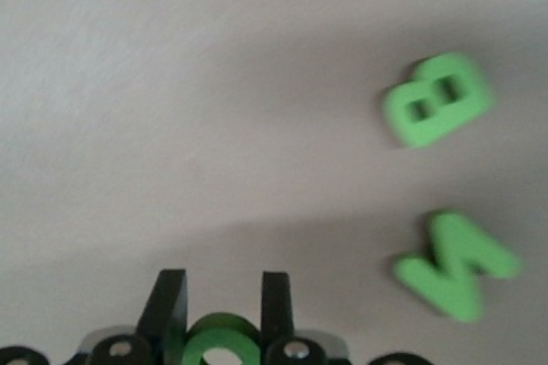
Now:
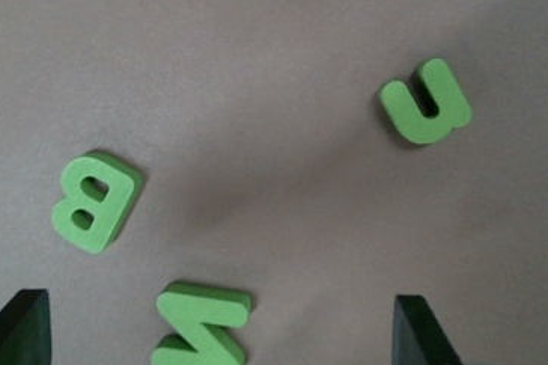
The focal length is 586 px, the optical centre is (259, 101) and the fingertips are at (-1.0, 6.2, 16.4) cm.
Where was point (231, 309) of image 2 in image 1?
[495, 259]
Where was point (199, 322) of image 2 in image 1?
[463, 258]
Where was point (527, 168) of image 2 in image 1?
out of view
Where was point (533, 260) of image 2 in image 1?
out of view
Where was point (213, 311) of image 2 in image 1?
[479, 255]
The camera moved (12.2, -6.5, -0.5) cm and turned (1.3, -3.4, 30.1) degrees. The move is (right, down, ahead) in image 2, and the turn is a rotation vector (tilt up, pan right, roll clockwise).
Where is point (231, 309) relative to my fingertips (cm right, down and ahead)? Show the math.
In image 1: (495, 259)
Lens distortion: small
With the camera's turn undone = (495, 259) rotated by (-1.3, 3.4, -30.1) degrees = (589, 124)
Shift in x = 589 - 231 = 358 px
Pixels from centre = 589 - 259 = 330 px
Depth = (focal length · move right - pixels from centre · move ahead) / shift = (586 · 12.2 - 330 · (-0.5)) / 358 = (7149.2 - (-165)) / 358 = 7314.2 / 358 = 20.4 cm
Right of the camera = (x - centre x) · depth / focal length = (231 - 259) · 20.4 / 586 = -1.0 cm
Down from the camera = (y - centre y) · depth / focal length = (309 - 101) · 20.4 / 586 = 7.2 cm
Offset = (right, down, depth) - fingertips = (-1.0, 7.2, 20.4) - (-1.0, 6.2, 16.4) = (0.0, 1.0, 4.0) cm
Would closing now pinch that exact spot? no
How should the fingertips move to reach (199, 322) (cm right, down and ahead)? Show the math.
In image 1: (463, 258)
Lens distortion: small
With the camera's turn undone = (463, 258) rotated by (-1.3, 3.4, -30.1) degrees = (559, 139)
Shift in x = 559 - 199 = 360 px
Pixels from centre = 559 - 259 = 300 px
Depth = (focal length · move right - pixels from centre · move ahead) / shift = (586 · 12.2 - 300 · (-0.5)) / 360 = (7149.2 - (-150)) / 360 = 7299.2 / 360 = 20.3 cm
Right of the camera = (x - centre x) · depth / focal length = (199 - 259) · 20.3 / 586 = -2.1 cm
Down from the camera = (y - centre y) · depth / focal length = (322 - 101) · 20.3 / 586 = 7.7 cm
Offset = (right, down, depth) - fingertips = (-2.1, 7.7, 20.3) - (-1.0, 6.2, 16.4) = (-1.1, 1.5, 3.9) cm
Would closing now pinch that exact spot? no
